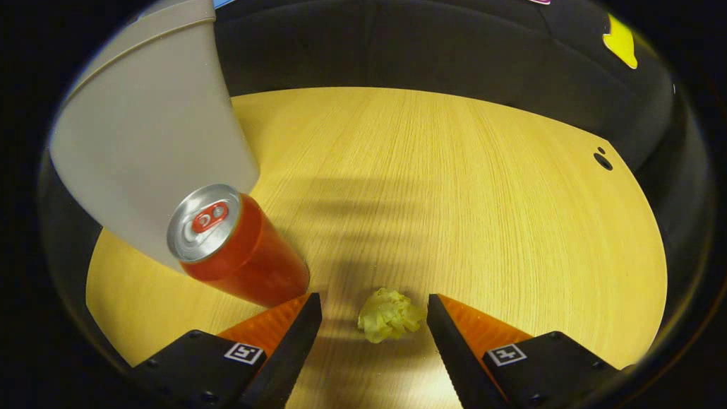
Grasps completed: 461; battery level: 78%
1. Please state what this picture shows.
The picture shows a gripper with black and orange fingers positioned around a crumpled yellow-green object on a wooden surface, with a red can and a pale container nearby.
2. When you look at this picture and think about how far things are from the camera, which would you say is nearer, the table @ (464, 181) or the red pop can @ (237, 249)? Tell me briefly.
Pretty sure it's the red pop can.
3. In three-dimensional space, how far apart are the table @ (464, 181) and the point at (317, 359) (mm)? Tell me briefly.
Just about 244 millimeters.
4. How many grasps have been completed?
A total of 461 grasps have been completed.
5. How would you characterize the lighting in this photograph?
Bright, with some glare
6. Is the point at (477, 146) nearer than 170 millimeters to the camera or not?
No
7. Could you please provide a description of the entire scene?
A light wooden surface is viewed through a wide-angle lens, with dark material beyond its far edge. A red can with a silver top stands on the left in front of a pale grey container. At the bottom, two gripper fingers with orange inner pads are on either side of a crumpled yellow-green item.
